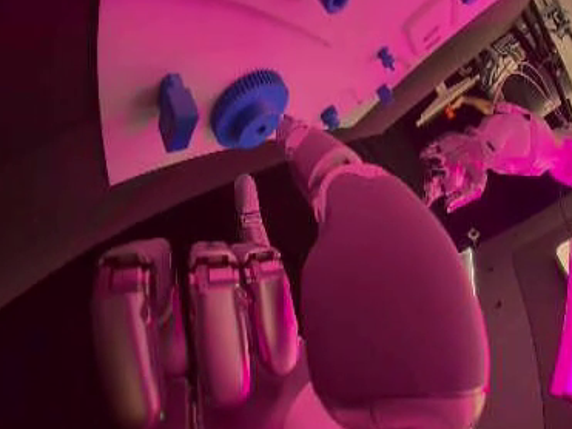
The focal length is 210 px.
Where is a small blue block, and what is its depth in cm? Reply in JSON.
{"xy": [176, 110], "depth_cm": 7.8}
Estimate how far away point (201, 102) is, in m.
0.113
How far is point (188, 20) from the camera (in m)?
0.066
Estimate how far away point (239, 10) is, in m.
0.076
